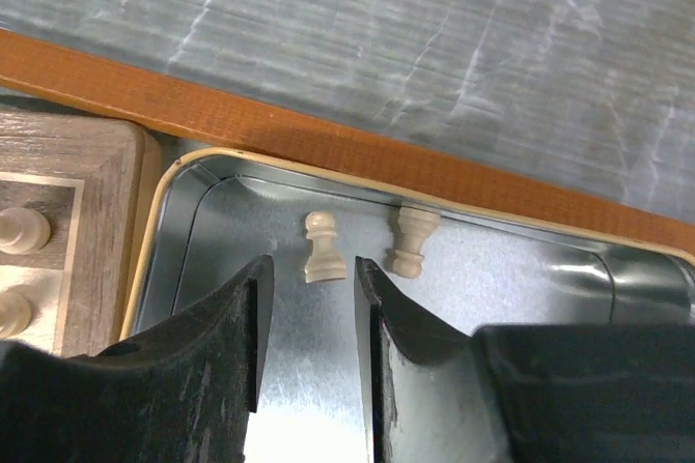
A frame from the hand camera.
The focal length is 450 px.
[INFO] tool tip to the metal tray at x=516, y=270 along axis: 0.024 metres
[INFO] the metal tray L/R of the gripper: Right
